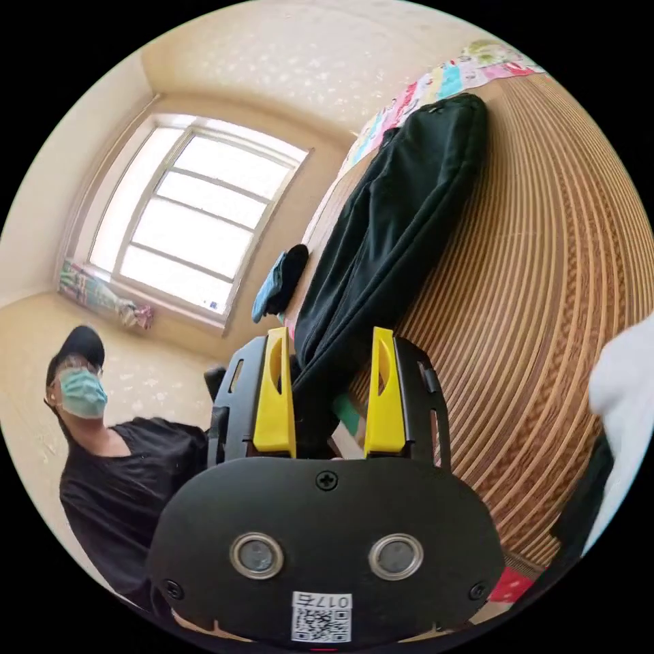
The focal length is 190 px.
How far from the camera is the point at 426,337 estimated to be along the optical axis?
16.3cm

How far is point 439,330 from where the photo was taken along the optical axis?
153mm
